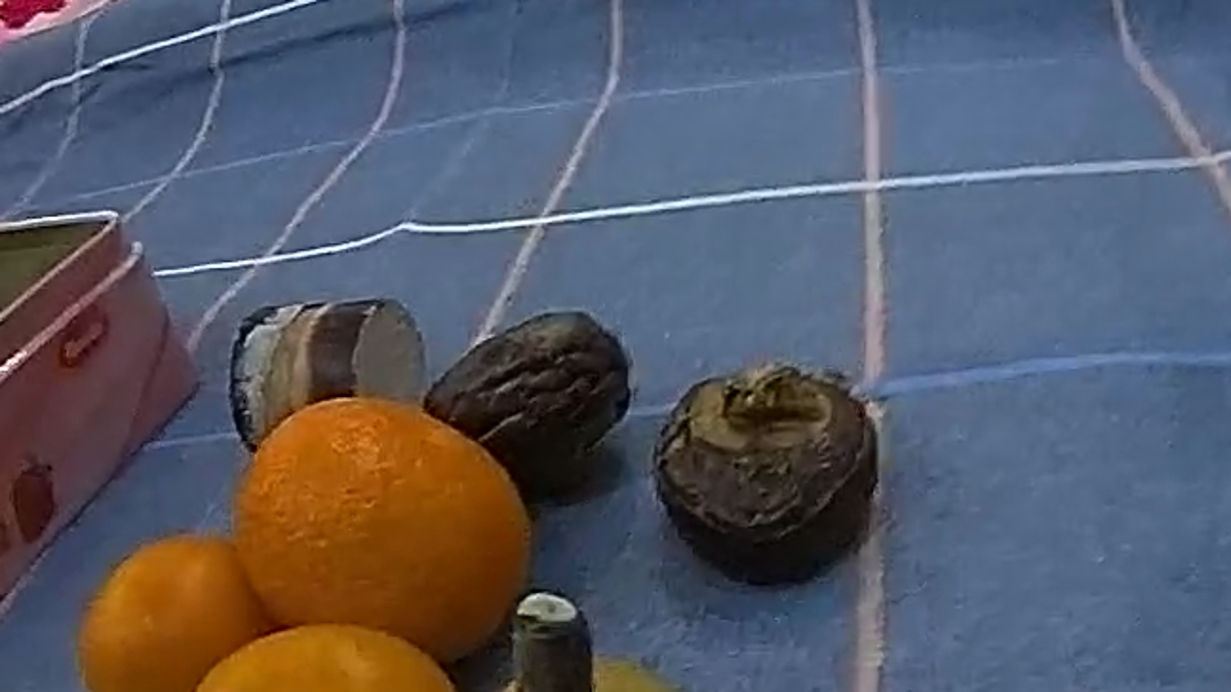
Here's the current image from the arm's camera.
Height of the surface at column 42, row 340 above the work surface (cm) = 3.8
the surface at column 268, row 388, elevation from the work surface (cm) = 2.3
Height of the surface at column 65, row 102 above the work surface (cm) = 2.8
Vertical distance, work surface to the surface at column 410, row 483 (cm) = 3.2
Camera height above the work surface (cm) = 12.6
